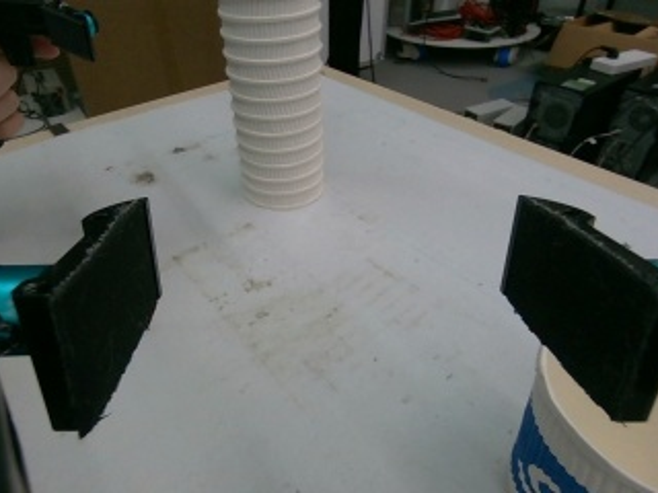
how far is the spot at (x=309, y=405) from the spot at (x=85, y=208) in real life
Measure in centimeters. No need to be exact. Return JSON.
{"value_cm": 30}
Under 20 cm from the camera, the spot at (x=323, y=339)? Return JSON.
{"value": false}
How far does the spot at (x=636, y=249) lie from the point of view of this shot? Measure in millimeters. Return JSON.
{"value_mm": 367}
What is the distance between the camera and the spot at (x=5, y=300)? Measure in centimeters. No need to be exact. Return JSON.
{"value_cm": 7}
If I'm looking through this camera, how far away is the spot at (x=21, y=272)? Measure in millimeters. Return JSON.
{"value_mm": 71}
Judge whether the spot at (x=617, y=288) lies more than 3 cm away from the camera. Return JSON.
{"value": true}
